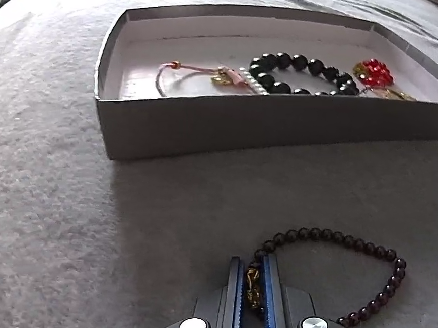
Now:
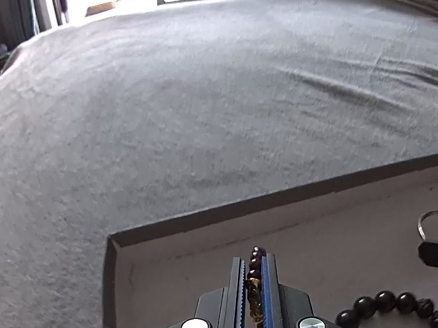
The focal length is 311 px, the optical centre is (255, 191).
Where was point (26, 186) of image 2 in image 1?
[61, 22]
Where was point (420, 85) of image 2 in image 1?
[376, 13]
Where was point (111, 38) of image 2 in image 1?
out of view
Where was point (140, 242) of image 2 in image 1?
[145, 19]
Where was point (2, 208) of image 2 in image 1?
[40, 32]
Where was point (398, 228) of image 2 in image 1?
[323, 51]
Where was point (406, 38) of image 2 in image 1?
out of view
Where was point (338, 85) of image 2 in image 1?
[305, 0]
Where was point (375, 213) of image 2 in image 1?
[308, 43]
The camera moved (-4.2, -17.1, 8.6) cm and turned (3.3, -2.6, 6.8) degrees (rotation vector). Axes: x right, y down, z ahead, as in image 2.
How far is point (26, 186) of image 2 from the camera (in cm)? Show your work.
In image 1: (61, 22)
Lens distortion: too large to triangulate
Estimated depth ≈ 24.8 cm
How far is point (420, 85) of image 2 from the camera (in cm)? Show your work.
In image 1: (376, 13)
Lens distortion: too large to triangulate
Estimated depth ≈ 40.7 cm
